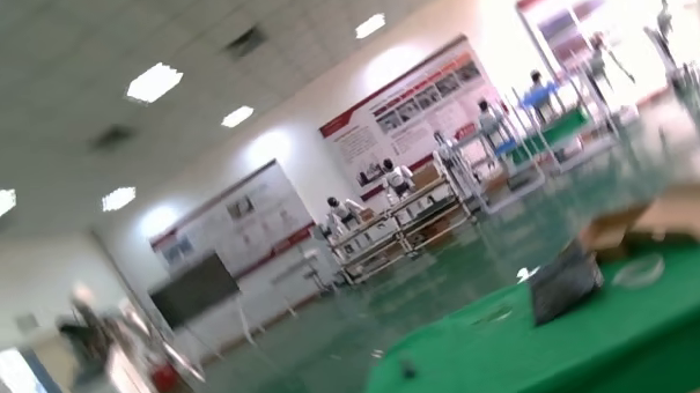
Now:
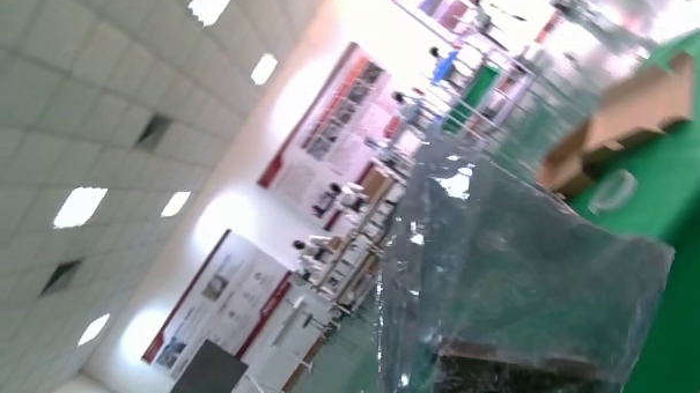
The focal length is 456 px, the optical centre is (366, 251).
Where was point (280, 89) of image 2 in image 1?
[377, 52]
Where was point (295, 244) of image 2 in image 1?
[330, 200]
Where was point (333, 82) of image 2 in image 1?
[428, 65]
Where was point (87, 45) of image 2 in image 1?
out of view
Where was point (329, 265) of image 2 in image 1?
[351, 232]
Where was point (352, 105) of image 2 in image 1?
[436, 94]
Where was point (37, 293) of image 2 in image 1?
[86, 145]
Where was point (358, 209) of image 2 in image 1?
[400, 193]
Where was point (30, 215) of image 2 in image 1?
[109, 73]
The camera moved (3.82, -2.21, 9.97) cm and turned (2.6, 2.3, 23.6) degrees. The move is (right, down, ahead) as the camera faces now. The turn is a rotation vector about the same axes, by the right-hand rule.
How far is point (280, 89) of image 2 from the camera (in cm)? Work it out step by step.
Same point in image 1: (377, 52)
Lens distortion: small
With the camera's turn undone = (377, 52) rotated by (-2.6, -2.3, -23.6) degrees = (284, 91)
Parallax in x = 284 - 280 = 4 px, too small to triangulate
Depth by eye ~ 787.7 cm
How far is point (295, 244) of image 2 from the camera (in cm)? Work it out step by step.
Same point in image 1: (330, 200)
Lens distortion: small
With the camera's turn undone = (330, 200) rotated by (-2.6, -2.3, -23.6) degrees = (299, 242)
Parallax in x = 299 - 295 = 4 px, too small to triangulate
Depth by eye ~ 804.5 cm
